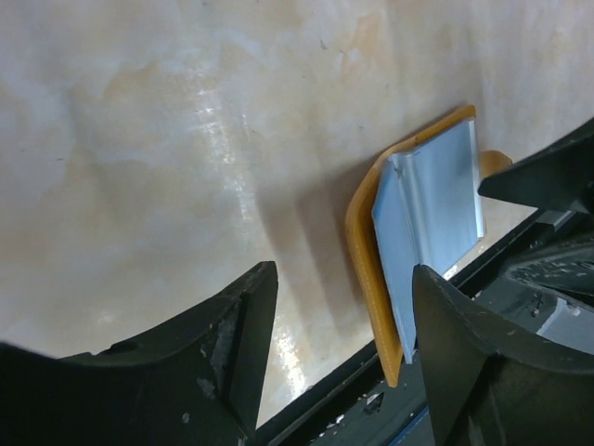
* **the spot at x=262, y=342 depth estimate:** 4.9 inches.
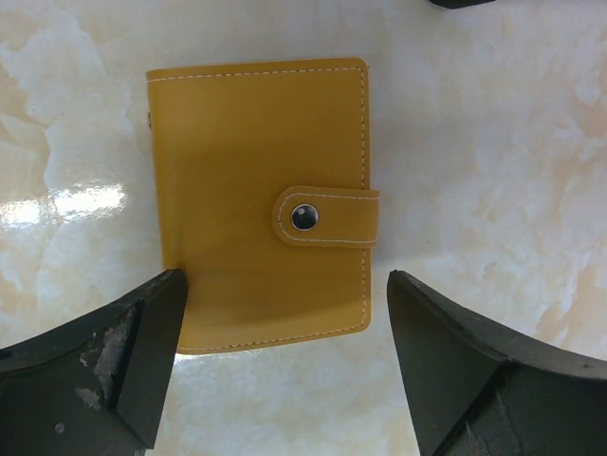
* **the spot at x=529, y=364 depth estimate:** 2.7 inches.
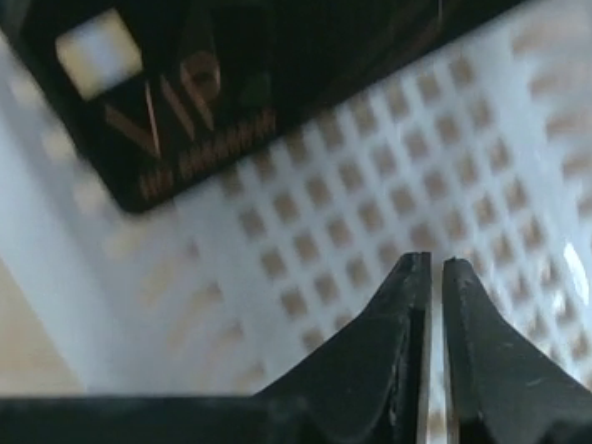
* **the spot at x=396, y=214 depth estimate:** 5.9 inches.
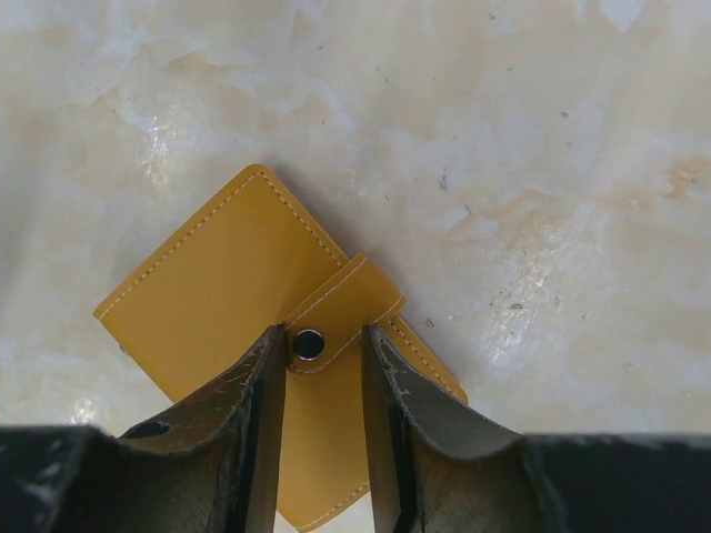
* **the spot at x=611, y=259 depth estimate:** 6.0 inches.
